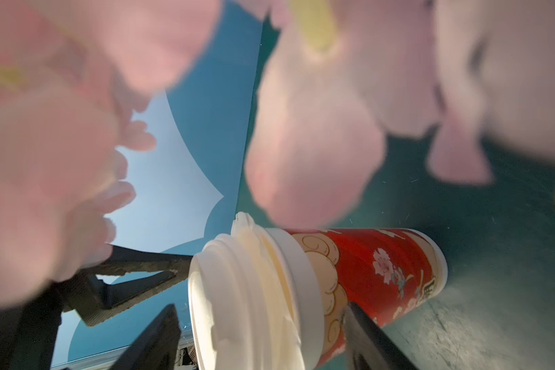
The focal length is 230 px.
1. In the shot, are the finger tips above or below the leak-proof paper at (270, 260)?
below
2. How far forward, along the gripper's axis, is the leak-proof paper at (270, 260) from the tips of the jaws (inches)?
0.9in
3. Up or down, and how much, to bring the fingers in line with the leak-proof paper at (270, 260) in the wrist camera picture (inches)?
up by 0.5in
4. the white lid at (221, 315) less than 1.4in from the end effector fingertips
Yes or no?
yes
